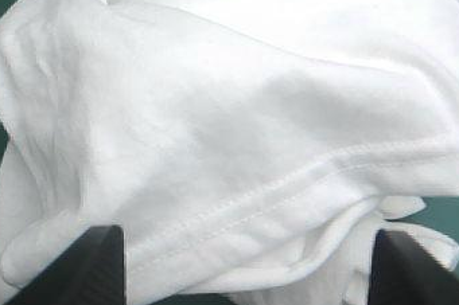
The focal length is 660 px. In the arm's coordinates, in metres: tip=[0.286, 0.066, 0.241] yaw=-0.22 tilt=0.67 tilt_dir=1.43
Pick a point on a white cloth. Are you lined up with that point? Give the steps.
White cloth: at (260, 97)
Where the gripper would land if it went straight down: (258, 291)
Error right in the image ≈ 0.000 m
Error up in the image ≈ 0.054 m
Image right, in the arm's axes = (cos(yaw), sin(yaw)) = (cos(-0.22), sin(-0.22)) = (0.976, -0.218)
Image up, in the arm's axes = (-sin(yaw), cos(yaw)) = (0.218, 0.976)
Move = error right × image right + error up × image up = 0.000 × (0.976, -0.218) + 0.054 × (0.218, 0.976) = (0.012, 0.053) m
New position = tip + move = (0.286, 0.066) + (0.012, 0.053) = (0.298, 0.119) m
Distance to move = √(0.012² + 0.053²) = 0.054 m
Lined up (within 0.02 m)? 0.054 ≥ 0.02, so no
